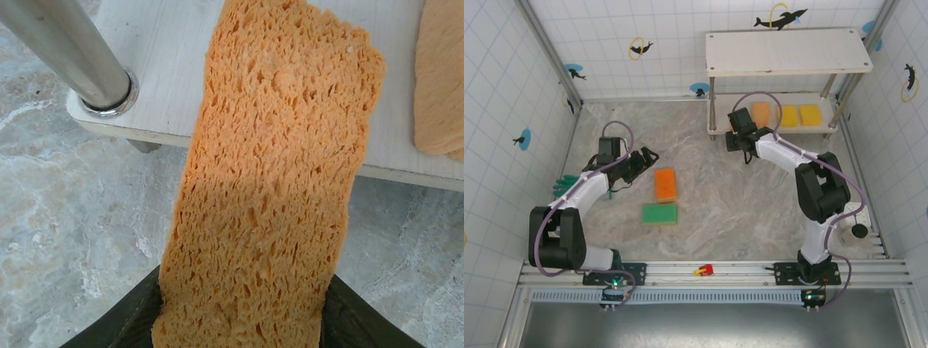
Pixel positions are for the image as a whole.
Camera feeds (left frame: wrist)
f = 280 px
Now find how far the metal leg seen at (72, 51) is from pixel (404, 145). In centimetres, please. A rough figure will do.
15 centimetres
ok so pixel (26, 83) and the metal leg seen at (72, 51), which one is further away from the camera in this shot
Pixel (26, 83)
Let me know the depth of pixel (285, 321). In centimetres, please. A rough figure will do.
7 centimetres
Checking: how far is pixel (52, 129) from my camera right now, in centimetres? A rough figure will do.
21 centimetres
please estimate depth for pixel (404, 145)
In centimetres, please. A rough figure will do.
14 centimetres
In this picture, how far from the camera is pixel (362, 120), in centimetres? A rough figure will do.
7 centimetres
